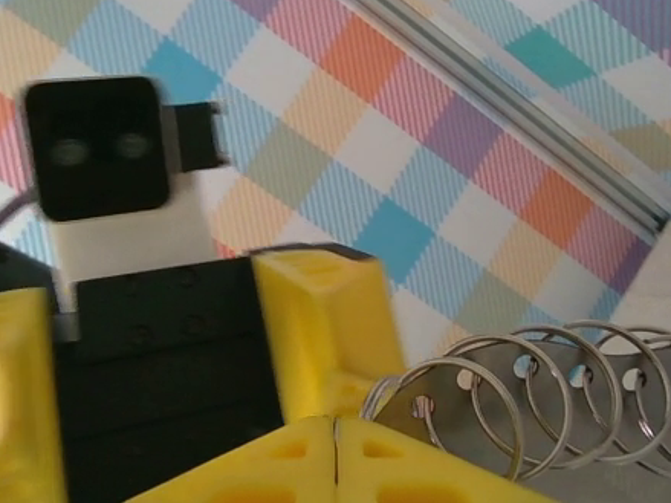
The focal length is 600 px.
Q1. More than 150 centimetres between the camera and pixel 482,193? Return a boolean.
A1. False

Q2. Please report the distance between the lens and pixel 399,320. Report lengths in centimeters. Round it.
A2. 82

Q3. Find the distance between pixel 100,393 and pixel 399,320. Report lengths in centimeters. Round it.
A3. 68

Q4. Calculate the distance from pixel 561,303 to pixel 482,193. Report lengths in centimeters. Round it.
A4. 20

